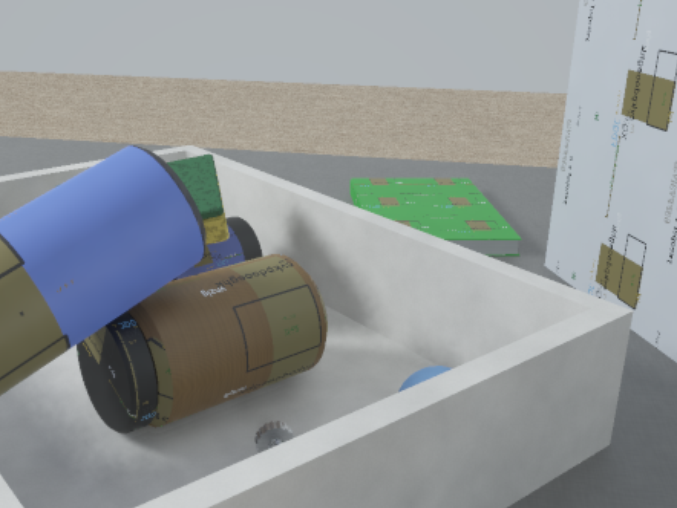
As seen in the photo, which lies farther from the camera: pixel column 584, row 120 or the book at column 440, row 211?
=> The farther one is the book at column 440, row 211.
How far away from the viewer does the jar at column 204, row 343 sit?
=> About 15.6 inches from the camera.
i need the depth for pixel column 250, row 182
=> Roughly 23.7 inches.
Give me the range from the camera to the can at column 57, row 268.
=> 13.1 inches, roughly.
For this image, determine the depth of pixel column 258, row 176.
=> Pixel column 258, row 176 sits about 23.5 inches away.
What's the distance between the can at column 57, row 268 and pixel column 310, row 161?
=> ~24.0 inches
